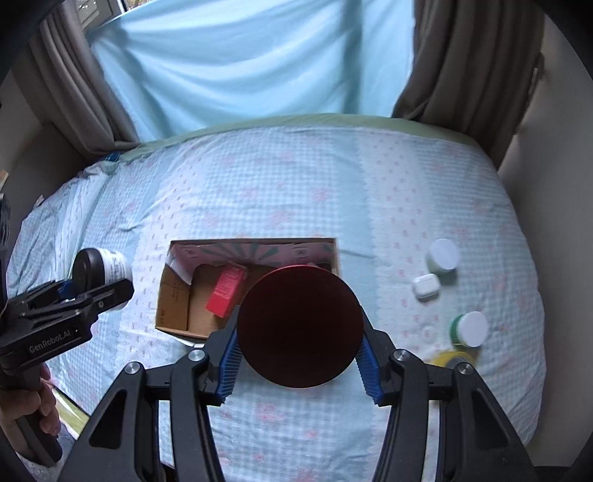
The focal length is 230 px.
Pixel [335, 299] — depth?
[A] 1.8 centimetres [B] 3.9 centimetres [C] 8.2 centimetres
[C] 8.2 centimetres
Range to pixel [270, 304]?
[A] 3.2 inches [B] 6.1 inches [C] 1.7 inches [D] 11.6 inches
[A] 3.2 inches
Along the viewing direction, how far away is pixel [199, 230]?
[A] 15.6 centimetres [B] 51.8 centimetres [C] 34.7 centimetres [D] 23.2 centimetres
[B] 51.8 centimetres
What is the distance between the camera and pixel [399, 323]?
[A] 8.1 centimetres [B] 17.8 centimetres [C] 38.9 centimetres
[C] 38.9 centimetres
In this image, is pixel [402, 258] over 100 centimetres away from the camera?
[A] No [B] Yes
[A] No
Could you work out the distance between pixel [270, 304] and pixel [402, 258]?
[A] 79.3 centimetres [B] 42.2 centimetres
[B] 42.2 centimetres
